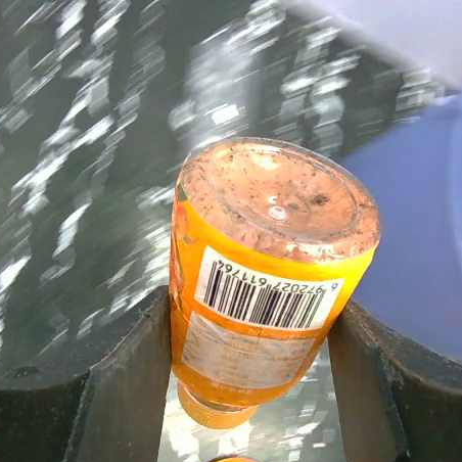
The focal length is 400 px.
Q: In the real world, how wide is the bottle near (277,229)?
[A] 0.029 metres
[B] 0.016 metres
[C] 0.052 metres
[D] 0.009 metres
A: C
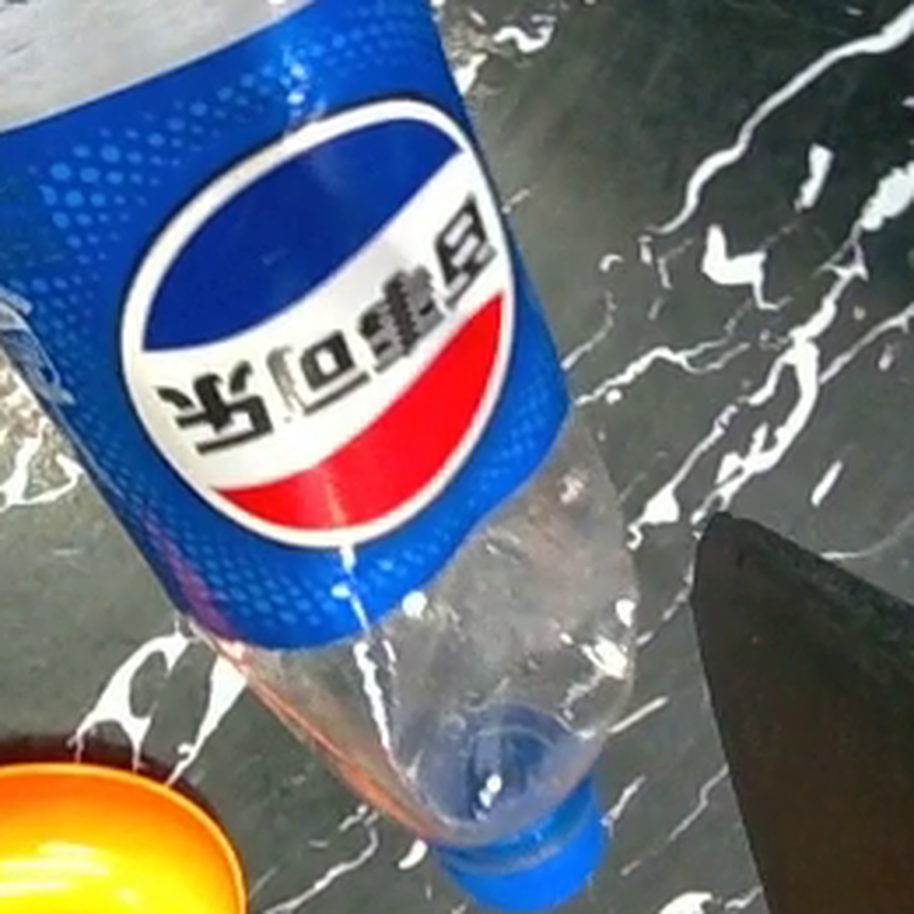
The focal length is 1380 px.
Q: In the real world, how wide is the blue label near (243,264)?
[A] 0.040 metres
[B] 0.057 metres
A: B
